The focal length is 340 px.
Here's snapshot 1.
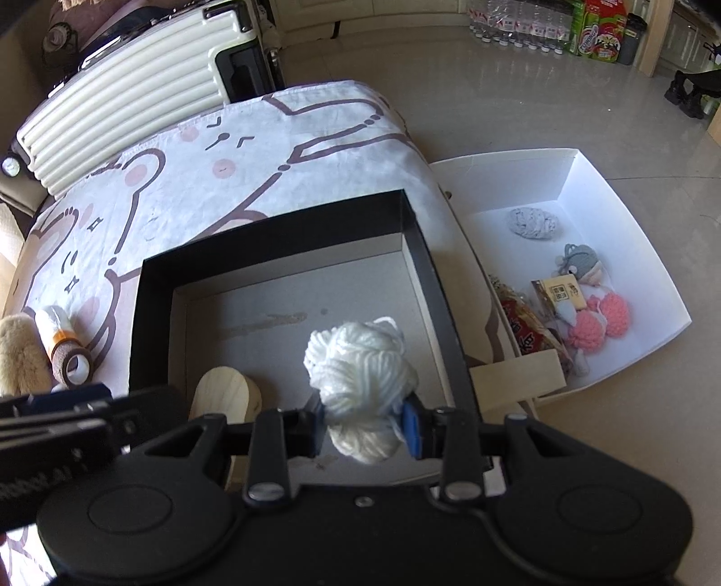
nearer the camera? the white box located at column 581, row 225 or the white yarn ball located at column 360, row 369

the white yarn ball

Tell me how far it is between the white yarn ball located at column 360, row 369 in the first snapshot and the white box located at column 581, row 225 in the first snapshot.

approximately 50.3cm

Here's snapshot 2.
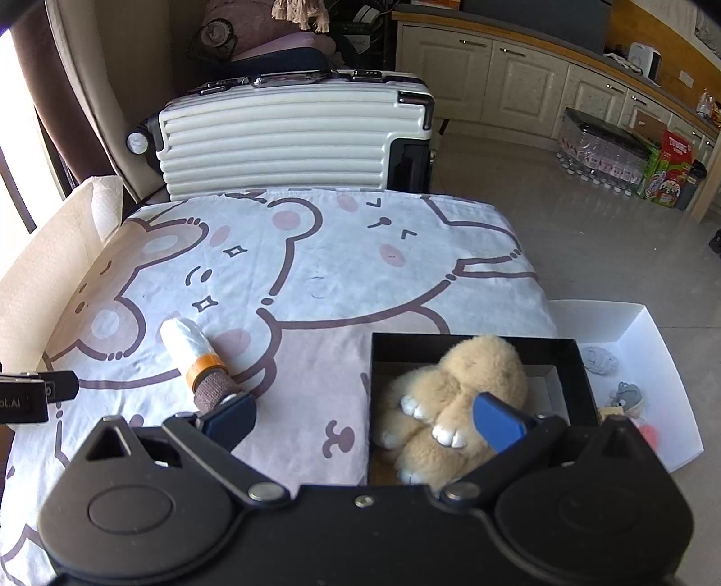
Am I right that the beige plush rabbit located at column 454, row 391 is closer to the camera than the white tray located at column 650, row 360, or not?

yes

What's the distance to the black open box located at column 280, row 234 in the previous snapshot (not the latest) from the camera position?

approximately 22.6cm

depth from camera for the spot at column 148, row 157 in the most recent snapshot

approximately 49.2cm

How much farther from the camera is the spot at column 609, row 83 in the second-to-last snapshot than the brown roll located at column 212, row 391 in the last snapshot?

49.4cm

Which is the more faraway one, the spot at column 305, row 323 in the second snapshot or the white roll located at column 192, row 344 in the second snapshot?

the spot at column 305, row 323 in the second snapshot

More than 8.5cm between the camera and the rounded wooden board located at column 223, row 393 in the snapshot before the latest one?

yes

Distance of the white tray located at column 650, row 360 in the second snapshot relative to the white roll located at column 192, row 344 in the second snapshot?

approximately 72.6cm

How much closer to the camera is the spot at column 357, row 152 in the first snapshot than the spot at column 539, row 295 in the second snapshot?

8.6cm

